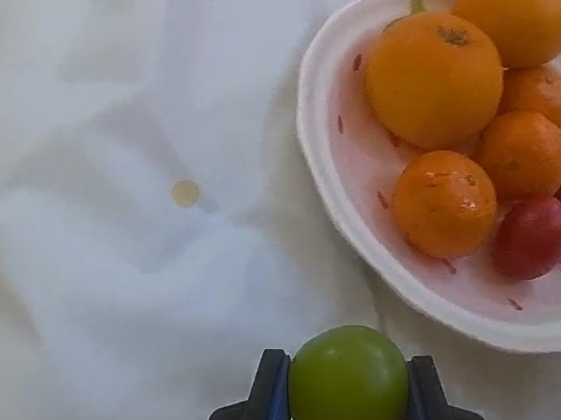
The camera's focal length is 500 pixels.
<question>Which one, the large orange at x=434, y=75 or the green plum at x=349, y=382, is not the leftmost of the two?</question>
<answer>the large orange</answer>
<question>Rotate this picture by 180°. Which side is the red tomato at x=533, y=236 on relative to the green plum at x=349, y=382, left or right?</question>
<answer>left</answer>
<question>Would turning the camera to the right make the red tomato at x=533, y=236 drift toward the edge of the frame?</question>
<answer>no</answer>
